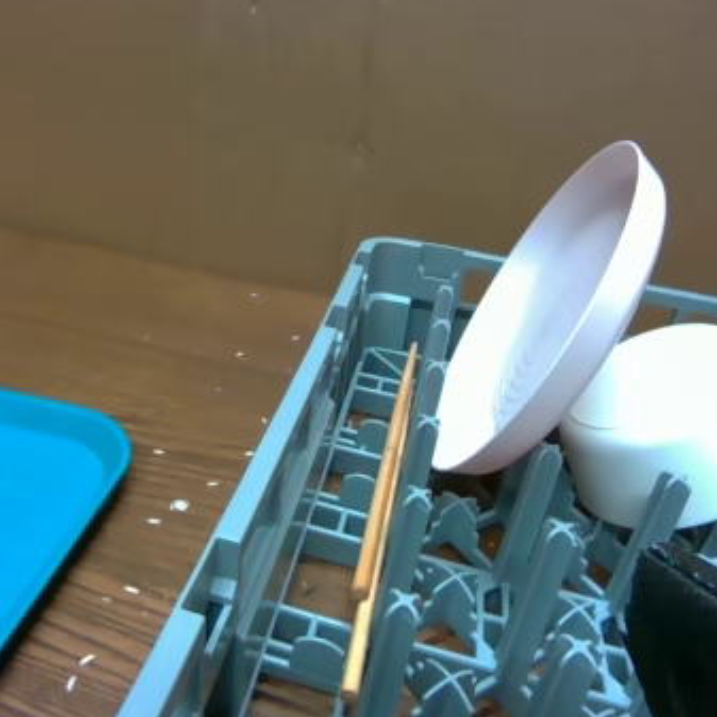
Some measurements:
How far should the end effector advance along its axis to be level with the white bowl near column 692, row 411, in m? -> around 0.197 meters
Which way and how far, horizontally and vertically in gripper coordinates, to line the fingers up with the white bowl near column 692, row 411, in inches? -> 6.9 inches right, 3.5 inches down
